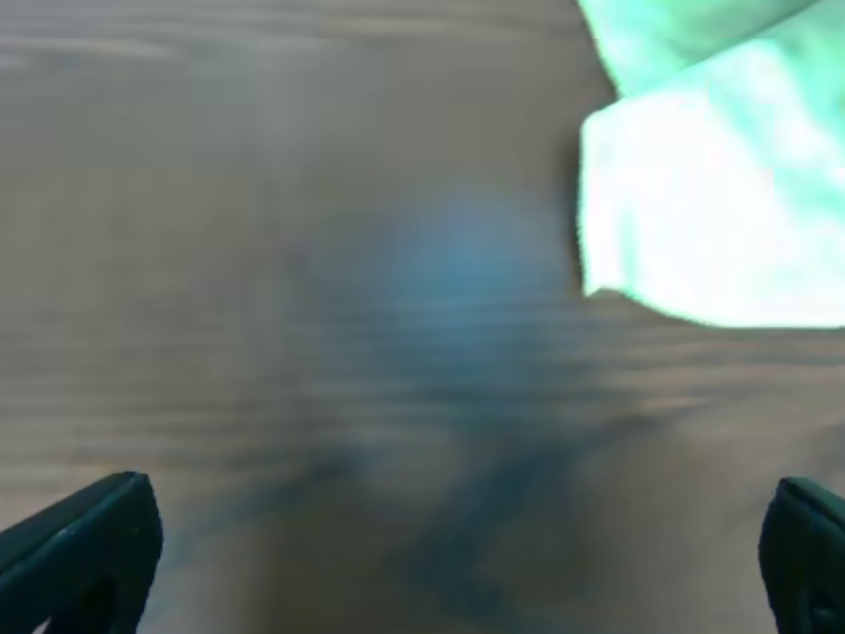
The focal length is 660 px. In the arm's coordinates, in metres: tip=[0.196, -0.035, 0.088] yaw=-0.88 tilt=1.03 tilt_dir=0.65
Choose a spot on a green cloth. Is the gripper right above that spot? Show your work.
Green cloth: at (839, 179)
Going straight down, the gripper lands at: (419, 598)
Offset right in the image ≈ 0.169 m
Offset up in the image ≈ 0.160 m
Image right, in the arm's axes = (cos(yaw), sin(yaw)) = (cos(-0.88), sin(-0.88)) = (0.637, -0.771)
Image up, in the arm's axes = (-sin(yaw), cos(yaw)) = (0.771, 0.637)
Move = offset right × image right + offset up × image up = 0.169 × (0.637, -0.771) + 0.160 × (0.771, 0.637) = (0.231, -0.028) m
Target = tip + move = (0.196, -0.035) + (0.231, -0.028) = (0.427, -0.063) m
Distance to move = √(0.231² + (-0.028)²) = 0.233 m
Lined up (within 0.02 m)? 0.233 ≥ 0.02, so no
